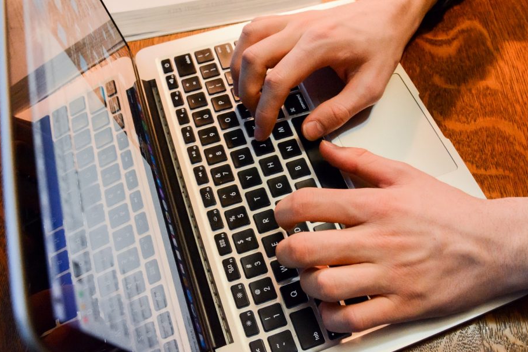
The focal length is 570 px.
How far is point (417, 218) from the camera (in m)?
0.343
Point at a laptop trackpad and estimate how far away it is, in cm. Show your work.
Location: (391, 128)
Opposite edges: (305, 82), (455, 164)
Size in pixels = √((455 − 305)² + (164 − 82)²) = 171 px
Actual size ≈ 12.0 cm
Distance = focal length × actual size ÷ size in pixels = 570 × 12.0 ÷ 171 = 40.0 cm
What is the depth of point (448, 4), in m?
0.469
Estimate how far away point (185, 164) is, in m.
0.380
